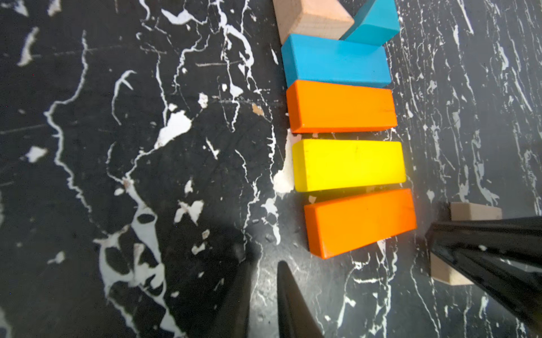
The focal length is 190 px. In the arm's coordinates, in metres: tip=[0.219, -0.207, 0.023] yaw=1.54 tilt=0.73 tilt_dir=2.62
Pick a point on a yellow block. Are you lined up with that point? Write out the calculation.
Yellow block: pixel (332, 163)
Going straight down, the gripper lands at: (255, 262)
Error right in the picture: about 0.043 m
Error up in the picture: about 0.054 m
Picture right, in the arm's axes = (cos(yaw), sin(yaw)) = (cos(1.54), sin(1.54)) = (0.031, 1.000)
Picture up, in the arm's axes = (-sin(yaw), cos(yaw)) = (-1.000, 0.031)
Move = error right * picture right + error up * picture up = 0.043 * (0.031, 1.000) + 0.054 * (-1.000, 0.031) = (-0.053, 0.045) m
New position = tip + move = (0.219, -0.207) + (-0.053, 0.045) = (0.166, -0.162) m
Length of the move = sqrt((-0.053)^2 + 0.045^2) = 0.070 m
Lined up (within 0.02 m)? 0.070 >= 0.02, so no
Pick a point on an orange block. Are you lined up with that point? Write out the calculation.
Orange block: pixel (349, 223)
Going straight down, the gripper lands at: (255, 262)
Error right in the picture: about 0.054 m
Error up in the picture: about 0.020 m
Picture right, in the arm's axes = (cos(yaw), sin(yaw)) = (cos(1.54), sin(1.54)) = (0.031, 1.000)
Picture up, in the arm's axes = (-sin(yaw), cos(yaw)) = (-1.000, 0.031)
Move = error right * picture right + error up * picture up = 0.054 * (0.031, 1.000) + 0.020 * (-1.000, 0.031) = (-0.018, 0.055) m
New position = tip + move = (0.219, -0.207) + (-0.018, 0.055) = (0.201, -0.152) m
Length of the move = sqrt((-0.018)^2 + 0.055^2) = 0.058 m
Lined up (within 0.02 m)? 0.058 >= 0.02, so no
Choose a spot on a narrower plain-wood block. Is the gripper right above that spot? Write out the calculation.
Narrower plain-wood block: pixel (315, 18)
Going straight down, the gripper lands at: (255, 262)
Error right in the picture: about 0.027 m
Error up in the picture: about 0.134 m
Picture right, in the arm's axes = (cos(yaw), sin(yaw)) = (cos(1.54), sin(1.54)) = (0.031, 1.000)
Picture up, in the arm's axes = (-sin(yaw), cos(yaw)) = (-1.000, 0.031)
Move = error right * picture right + error up * picture up = 0.027 * (0.031, 1.000) + 0.134 * (-1.000, 0.031) = (-0.133, 0.031) m
New position = tip + move = (0.219, -0.207) + (-0.133, 0.031) = (0.086, -0.176) m
Length of the move = sqrt((-0.133)^2 + 0.031^2) = 0.137 m
Lined up (within 0.02 m)? 0.137 >= 0.02, so no
